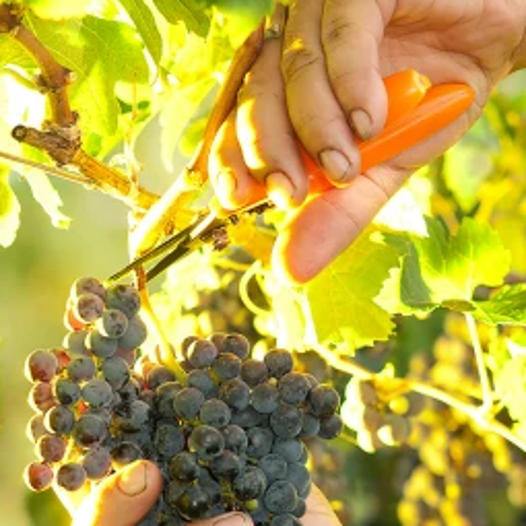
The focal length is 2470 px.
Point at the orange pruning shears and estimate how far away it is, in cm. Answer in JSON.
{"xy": [395, 139], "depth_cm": 103.5}
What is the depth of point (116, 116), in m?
1.08
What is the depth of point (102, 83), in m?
1.07
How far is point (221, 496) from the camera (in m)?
1.01
